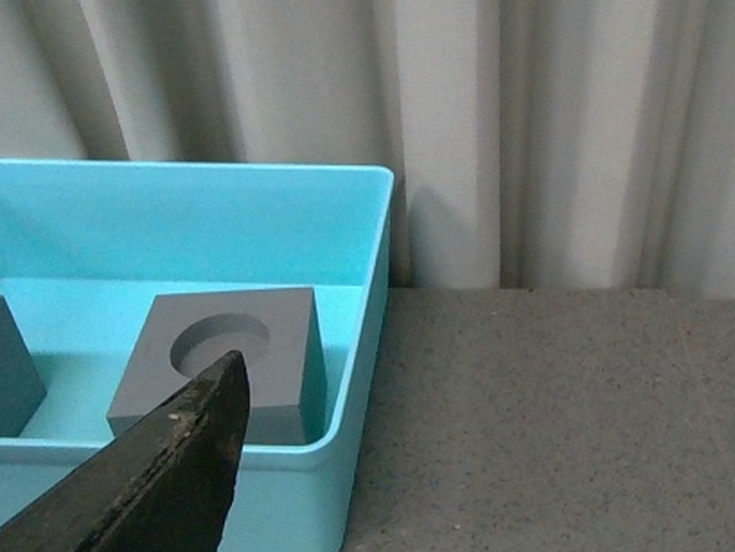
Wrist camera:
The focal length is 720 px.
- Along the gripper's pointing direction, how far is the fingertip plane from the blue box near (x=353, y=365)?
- 18.5 centimetres more.
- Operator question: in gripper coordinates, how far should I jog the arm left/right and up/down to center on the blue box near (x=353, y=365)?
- Go 6.5 centimetres left and 16.8 centimetres down.
